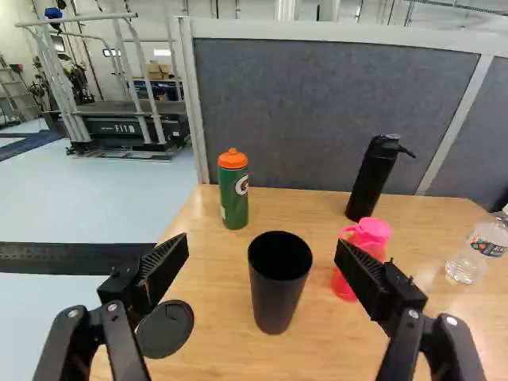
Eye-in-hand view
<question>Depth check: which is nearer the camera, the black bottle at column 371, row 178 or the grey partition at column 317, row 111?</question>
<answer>The black bottle.</answer>
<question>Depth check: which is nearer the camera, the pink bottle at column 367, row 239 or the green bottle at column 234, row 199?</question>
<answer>The pink bottle.</answer>
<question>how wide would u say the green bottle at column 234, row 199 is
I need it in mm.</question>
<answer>71 mm.</answer>
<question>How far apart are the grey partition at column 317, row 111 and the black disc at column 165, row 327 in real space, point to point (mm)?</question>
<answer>675 mm.</answer>
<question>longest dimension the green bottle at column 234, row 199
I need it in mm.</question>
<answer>222 mm.</answer>
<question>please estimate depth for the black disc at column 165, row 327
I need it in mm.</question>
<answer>322 mm.</answer>
